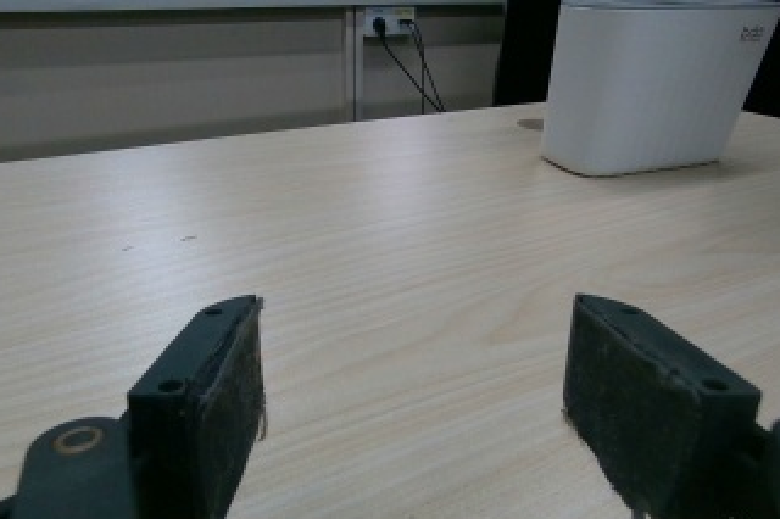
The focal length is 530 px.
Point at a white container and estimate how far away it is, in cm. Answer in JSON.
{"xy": [654, 59], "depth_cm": 33.9}
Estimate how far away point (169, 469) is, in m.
0.068
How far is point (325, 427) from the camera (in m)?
0.184
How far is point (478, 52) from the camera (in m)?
1.780
